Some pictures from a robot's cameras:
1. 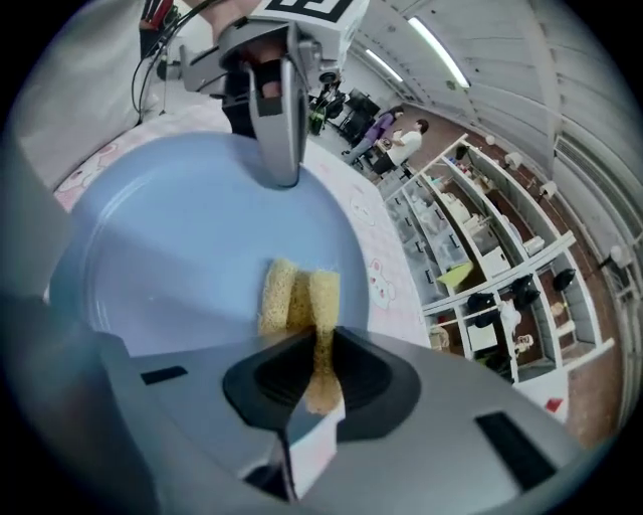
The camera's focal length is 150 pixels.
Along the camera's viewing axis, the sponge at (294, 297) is 5in out.
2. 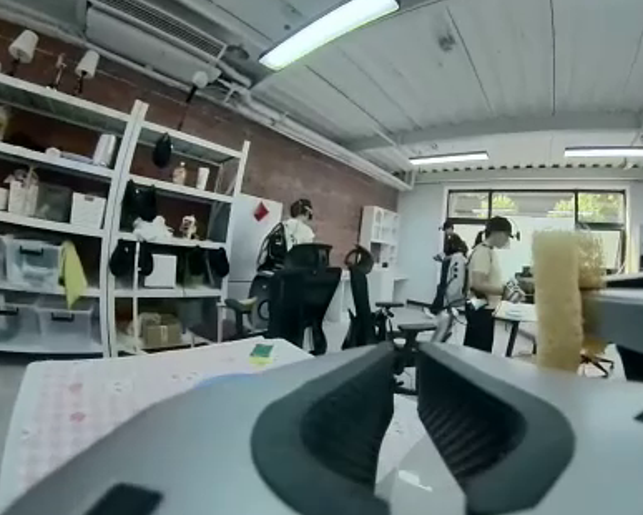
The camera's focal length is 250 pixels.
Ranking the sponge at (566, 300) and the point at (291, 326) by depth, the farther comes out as the point at (291, 326).
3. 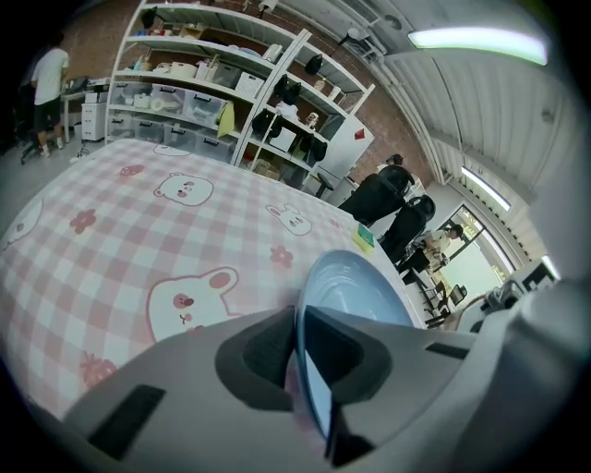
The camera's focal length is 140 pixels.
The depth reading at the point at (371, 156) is 93in.
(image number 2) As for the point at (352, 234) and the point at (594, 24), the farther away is the point at (352, 234).
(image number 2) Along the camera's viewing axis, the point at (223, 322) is 76in out.
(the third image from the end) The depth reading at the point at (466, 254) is 47in.
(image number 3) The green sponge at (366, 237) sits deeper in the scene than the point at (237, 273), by 8in.
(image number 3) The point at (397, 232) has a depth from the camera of 40in.
